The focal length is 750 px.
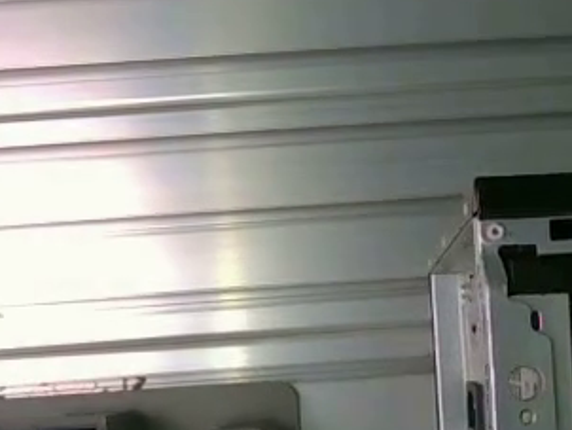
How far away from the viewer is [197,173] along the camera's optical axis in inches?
15.47

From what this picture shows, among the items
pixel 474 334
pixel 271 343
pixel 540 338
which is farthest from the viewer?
pixel 271 343

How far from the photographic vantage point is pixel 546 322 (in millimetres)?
193

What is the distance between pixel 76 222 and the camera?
396mm

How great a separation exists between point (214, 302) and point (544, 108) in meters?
0.193

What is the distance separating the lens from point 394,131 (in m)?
0.385

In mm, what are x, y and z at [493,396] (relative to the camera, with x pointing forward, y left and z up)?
(190, -55, -48)

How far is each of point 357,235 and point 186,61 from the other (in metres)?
0.124

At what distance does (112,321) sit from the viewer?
385mm

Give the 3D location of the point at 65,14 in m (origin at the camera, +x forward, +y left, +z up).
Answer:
(0.416, 0.110, 0.100)

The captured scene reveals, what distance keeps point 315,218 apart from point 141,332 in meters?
0.103

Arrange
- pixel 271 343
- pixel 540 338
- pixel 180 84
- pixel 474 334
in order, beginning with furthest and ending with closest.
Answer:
pixel 180 84 → pixel 271 343 → pixel 474 334 → pixel 540 338

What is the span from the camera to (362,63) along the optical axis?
393mm

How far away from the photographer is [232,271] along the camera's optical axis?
38.2 centimetres

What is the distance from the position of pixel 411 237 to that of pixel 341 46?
104 mm

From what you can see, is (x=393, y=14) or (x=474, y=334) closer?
(x=474, y=334)

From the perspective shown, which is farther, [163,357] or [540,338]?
[163,357]

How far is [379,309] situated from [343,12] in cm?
15.4

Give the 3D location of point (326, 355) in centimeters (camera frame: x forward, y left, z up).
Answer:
(36.8, -2.0, -7.0)

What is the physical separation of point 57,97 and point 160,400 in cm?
16.2

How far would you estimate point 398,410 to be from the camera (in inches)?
14.13

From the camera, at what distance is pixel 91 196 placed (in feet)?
1.304

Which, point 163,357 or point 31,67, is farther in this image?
point 31,67
